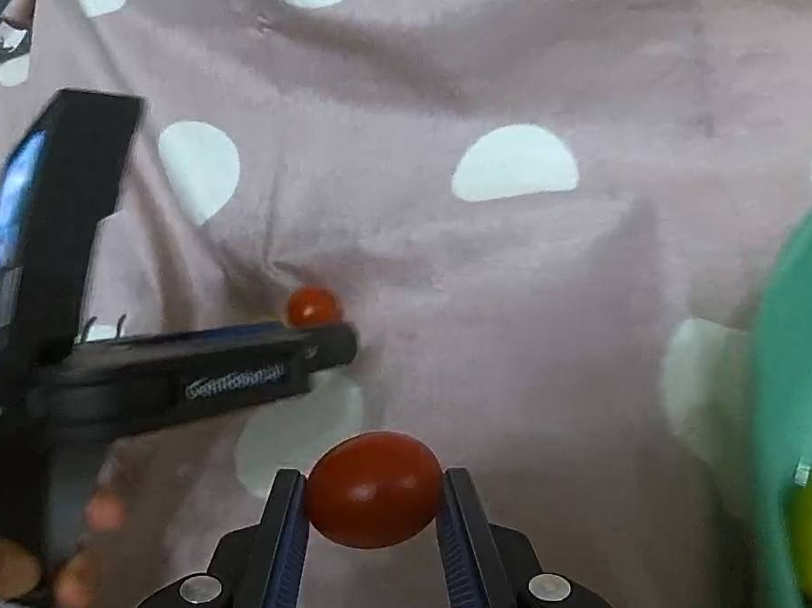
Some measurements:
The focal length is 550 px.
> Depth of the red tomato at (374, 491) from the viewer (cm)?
11.1
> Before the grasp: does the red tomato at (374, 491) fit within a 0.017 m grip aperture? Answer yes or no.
no
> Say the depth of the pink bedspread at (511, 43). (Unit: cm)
26.1
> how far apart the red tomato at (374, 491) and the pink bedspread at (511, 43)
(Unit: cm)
25.5
